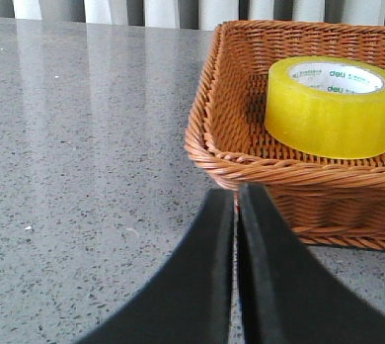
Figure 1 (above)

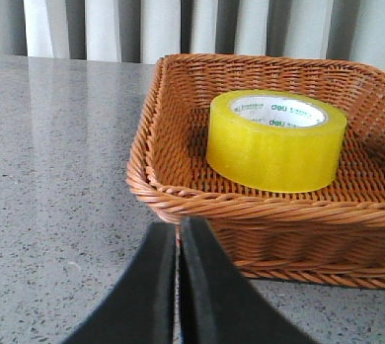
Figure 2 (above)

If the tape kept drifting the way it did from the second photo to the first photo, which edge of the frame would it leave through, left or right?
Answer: right
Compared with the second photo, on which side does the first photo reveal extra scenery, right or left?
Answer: left
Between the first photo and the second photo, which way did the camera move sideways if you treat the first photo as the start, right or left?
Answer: right
